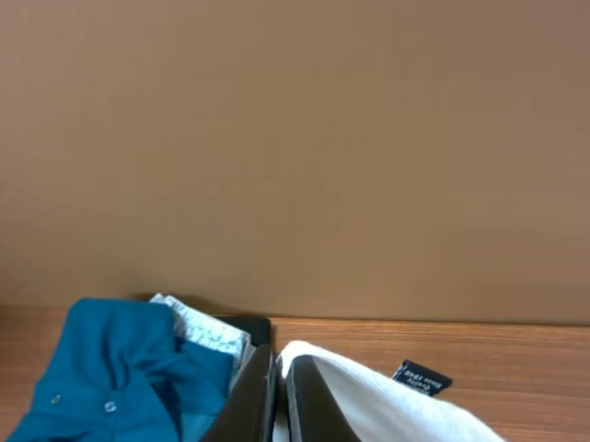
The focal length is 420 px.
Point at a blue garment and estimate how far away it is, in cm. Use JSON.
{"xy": [133, 386], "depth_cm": 44.7}
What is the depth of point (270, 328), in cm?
59.7
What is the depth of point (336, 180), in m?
0.435
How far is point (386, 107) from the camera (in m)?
0.372
